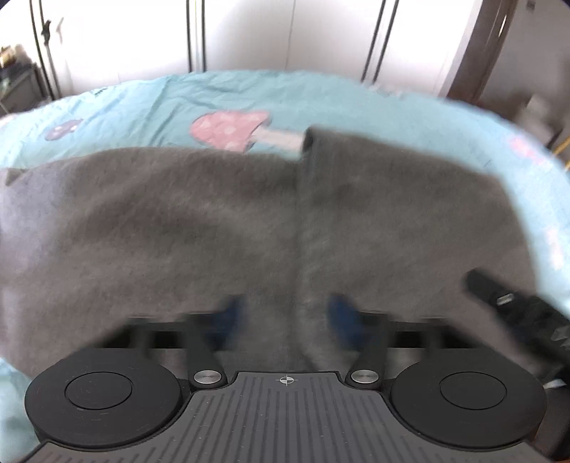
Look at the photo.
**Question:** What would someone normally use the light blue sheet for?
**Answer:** It is normally used to cover a mattress so there is a clean, soft surface to lie on.

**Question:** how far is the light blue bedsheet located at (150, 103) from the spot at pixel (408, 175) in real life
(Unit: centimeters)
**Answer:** Approximately 37.7 centimetres

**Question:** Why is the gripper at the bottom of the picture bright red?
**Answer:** It isn't red; the gripper at the bottom is black or dark gray.

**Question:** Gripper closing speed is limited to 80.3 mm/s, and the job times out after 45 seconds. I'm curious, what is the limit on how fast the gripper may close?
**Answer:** The gripper's closing speed is limited to 80.3 mm/s.

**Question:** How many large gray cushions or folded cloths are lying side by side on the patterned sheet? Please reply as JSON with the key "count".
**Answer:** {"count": 2}

